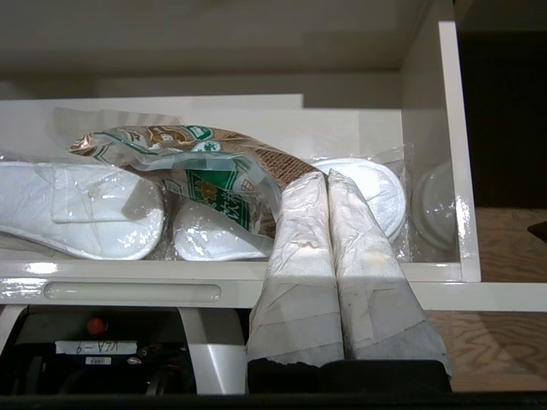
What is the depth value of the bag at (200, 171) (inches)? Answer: 11.2 inches
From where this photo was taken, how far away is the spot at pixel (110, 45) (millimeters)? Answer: 462 millimeters
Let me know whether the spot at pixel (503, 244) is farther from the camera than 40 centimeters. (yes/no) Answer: Yes
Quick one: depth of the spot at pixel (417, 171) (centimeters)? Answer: 38.4 centimeters
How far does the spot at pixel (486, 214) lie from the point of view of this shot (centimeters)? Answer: 81.1 centimeters
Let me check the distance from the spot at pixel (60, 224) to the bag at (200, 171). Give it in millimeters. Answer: 252 millimeters
